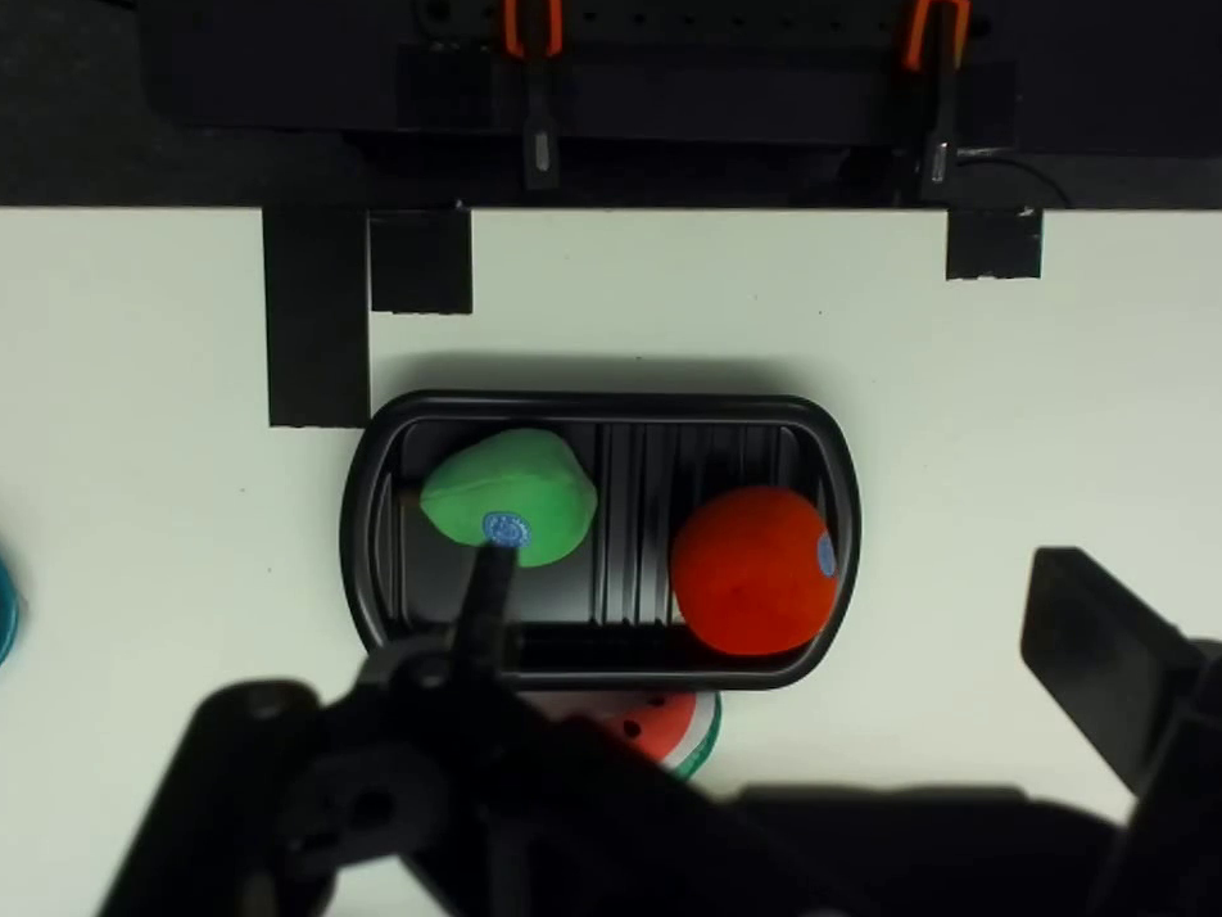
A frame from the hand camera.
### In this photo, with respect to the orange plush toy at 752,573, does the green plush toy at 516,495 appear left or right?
left

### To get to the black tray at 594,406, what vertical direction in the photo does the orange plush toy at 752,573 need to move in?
up

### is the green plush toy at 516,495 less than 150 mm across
yes

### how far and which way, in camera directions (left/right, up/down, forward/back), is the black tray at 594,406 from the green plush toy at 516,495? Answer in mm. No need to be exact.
36 mm to the right, 42 mm up and 29 mm forward

